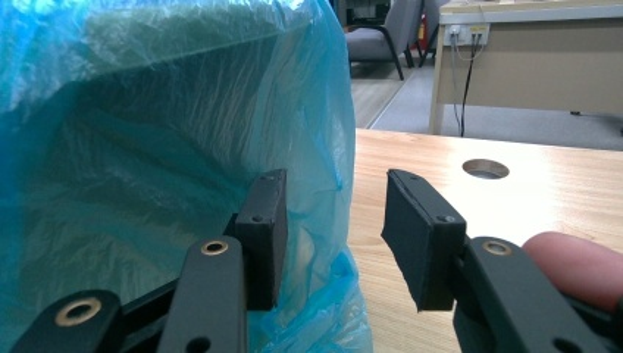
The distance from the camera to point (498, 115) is 7.2 ft.
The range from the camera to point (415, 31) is 11.4 ft.
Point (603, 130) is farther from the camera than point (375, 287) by 5.4 ft.
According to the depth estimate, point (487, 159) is 1.3 ft from the camera.
